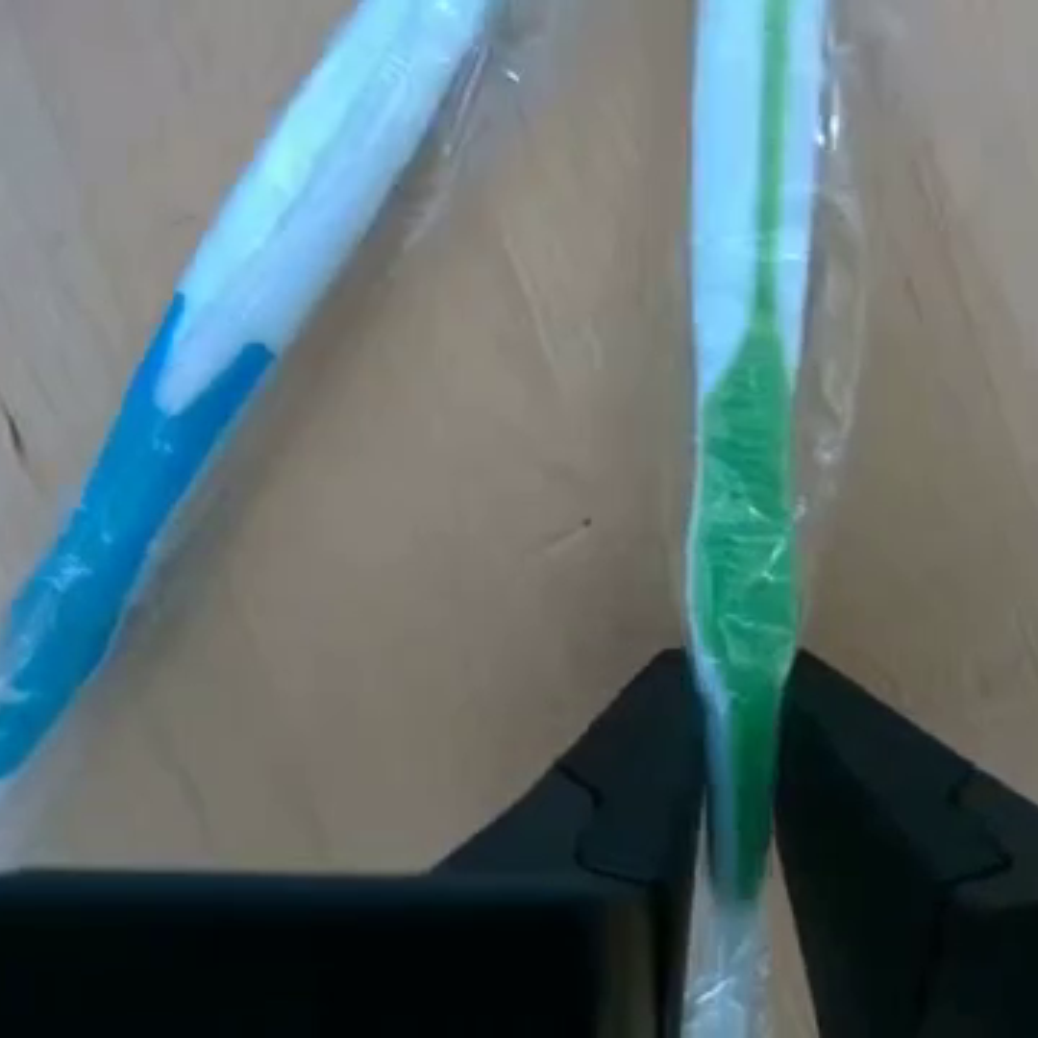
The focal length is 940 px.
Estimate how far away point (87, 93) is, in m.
0.10
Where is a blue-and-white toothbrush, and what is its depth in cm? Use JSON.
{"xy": [148, 491], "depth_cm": 9.7}
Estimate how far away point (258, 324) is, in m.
0.09
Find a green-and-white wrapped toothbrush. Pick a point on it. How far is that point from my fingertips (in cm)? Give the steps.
Where the fingertips would meet: pixel (729, 691), depth ≈ 11.0 cm
Green-and-white wrapped toothbrush: pixel (742, 491), depth ≈ 9.2 cm
Forward = object depth − fingertip depth = 9.2 − 11.0 = -1.8 cm
Right of the fingertips ≈ 0.0 cm
Down from the fingertips ≈ -2.3 cm
Straight-line distance = √(forward² + right² + down²) = √((-1.8)² + 0.0² + (-2.3)²) = 2.9 cm
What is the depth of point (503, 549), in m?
0.10
